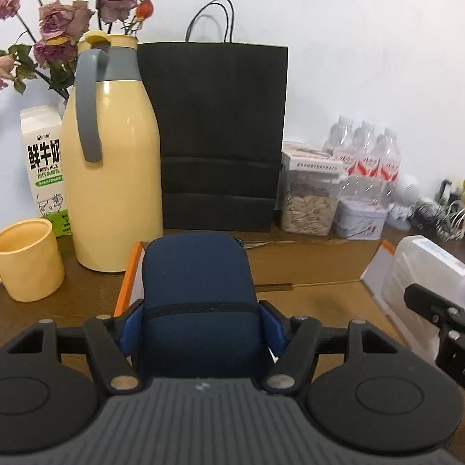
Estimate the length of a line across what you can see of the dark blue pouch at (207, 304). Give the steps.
Physical span: about 6.1 cm
Edge pixels: (142, 306), (258, 304)
Apparent span = sqrt((258 - 142)^2 + (306 - 304)^2) = 116 px
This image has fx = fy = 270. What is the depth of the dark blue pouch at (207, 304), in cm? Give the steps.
Depth = focal length * physical span / apparent span = 270 * 6.1 / 116 = 14.2 cm
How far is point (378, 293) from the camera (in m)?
0.30
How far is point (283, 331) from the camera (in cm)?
10.6
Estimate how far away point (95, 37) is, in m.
0.21
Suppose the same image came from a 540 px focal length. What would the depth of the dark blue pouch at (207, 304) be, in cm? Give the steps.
Depth = focal length * physical span / apparent span = 540 * 6.1 / 116 = 28.4 cm
